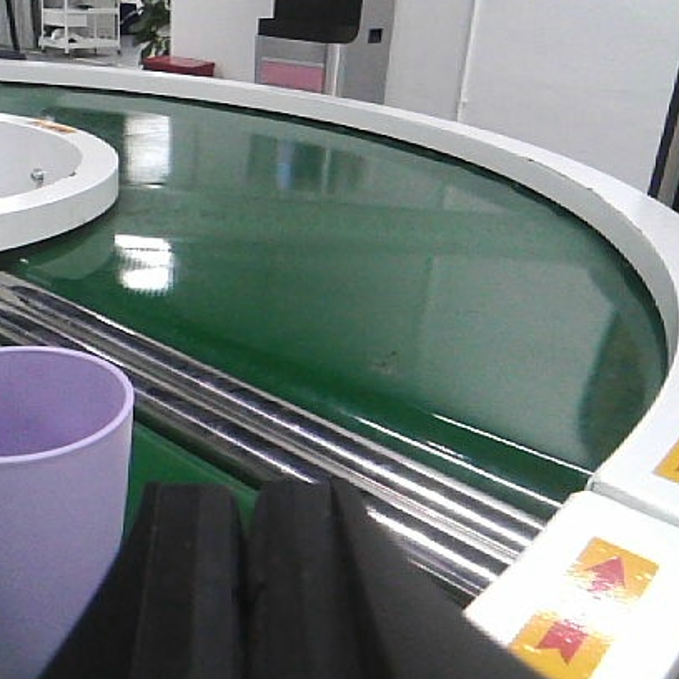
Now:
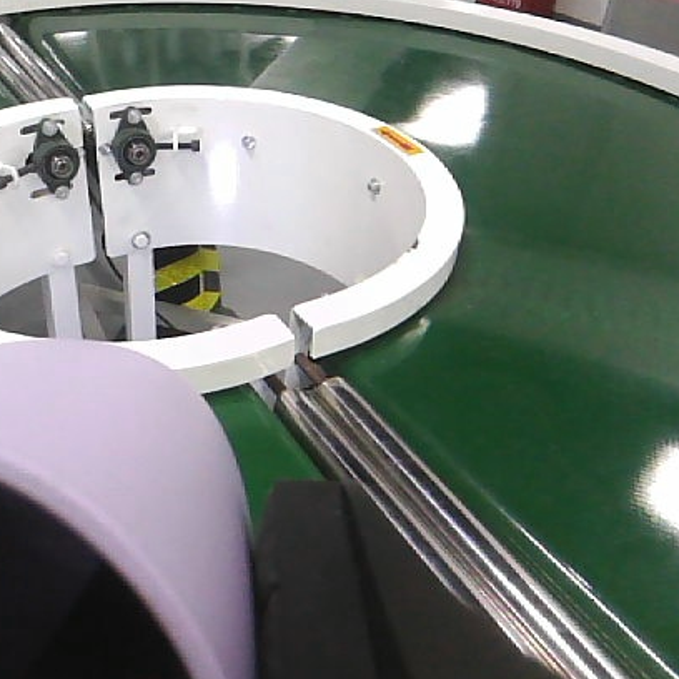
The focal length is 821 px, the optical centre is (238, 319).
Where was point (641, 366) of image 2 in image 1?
[294, 241]
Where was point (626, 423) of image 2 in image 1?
[286, 271]
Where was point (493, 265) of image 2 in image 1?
[156, 201]
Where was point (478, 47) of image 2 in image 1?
[130, 96]
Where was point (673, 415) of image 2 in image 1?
[325, 263]
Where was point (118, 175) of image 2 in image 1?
out of view
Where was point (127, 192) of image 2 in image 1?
out of view
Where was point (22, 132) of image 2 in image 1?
out of view
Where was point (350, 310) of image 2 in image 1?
[7, 207]
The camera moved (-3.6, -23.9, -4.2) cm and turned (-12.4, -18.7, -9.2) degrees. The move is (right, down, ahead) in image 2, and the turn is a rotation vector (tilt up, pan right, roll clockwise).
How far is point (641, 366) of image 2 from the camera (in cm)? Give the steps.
In image 1: (294, 241)
Lens distortion: small
Corrected for the turn = (294, 241) rotated by (12.4, 18.7, 9.2) degrees = (619, 74)
Disparity in y = 74 - 366 = -292 px
Pixels from centre = 74 - 319 = -245 px
Depth = (focal length × move down - pixels from centre × move ahead) / disparity = (821 × (-23.9) - (-245) × (-4.2)) / (-292) = (-19621.9 - 1029) / (-292) = -20650.9 / (-292) = 70.7 cm
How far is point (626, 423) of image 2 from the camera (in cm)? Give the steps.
In image 1: (286, 271)
Lens distortion: small
Corrected for the turn = (286, 271) rotated by (12.4, 18.7, 9.2) degrees = (602, 108)
Disparity in y = 108 - 423 = -315 px
Pixels from centre = 108 - 319 = -211 px
Depth = (focal length × move down - pixels from centre × move ahead) / disparity = (821 × (-23.9) - (-211) × (-4.2)) / (-315) = (-19621.9 - 886.2) / (-315) = -20508.1 / (-315) = 65.1 cm
